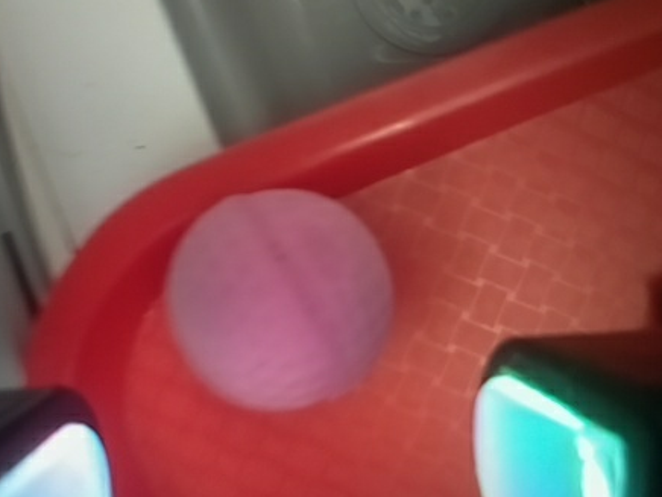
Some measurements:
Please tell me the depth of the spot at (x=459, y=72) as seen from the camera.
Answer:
Around 10.7 cm.
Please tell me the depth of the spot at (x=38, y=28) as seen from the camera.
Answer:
Around 11.8 cm.
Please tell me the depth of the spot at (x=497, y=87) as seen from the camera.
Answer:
Around 10.7 cm.
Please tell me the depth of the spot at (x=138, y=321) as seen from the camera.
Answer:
Around 11.2 cm.
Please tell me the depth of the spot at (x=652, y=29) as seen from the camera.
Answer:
Around 10.9 cm.
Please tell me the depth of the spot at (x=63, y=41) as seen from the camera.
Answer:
Around 11.9 cm.
